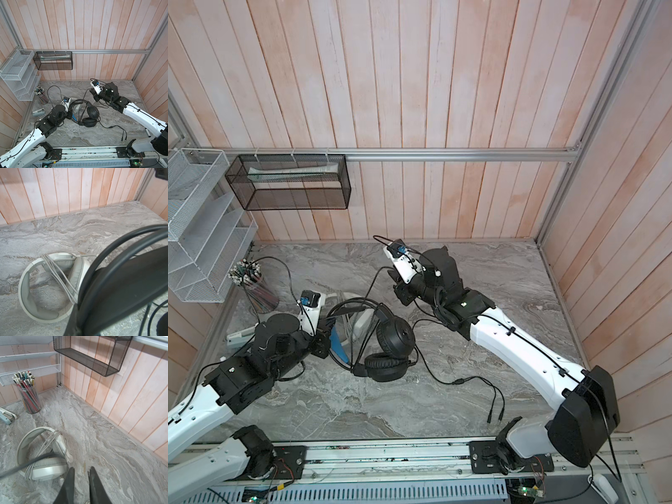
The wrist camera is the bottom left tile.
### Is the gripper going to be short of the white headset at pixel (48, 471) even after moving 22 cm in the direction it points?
No.

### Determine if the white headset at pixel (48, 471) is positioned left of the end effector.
Yes.

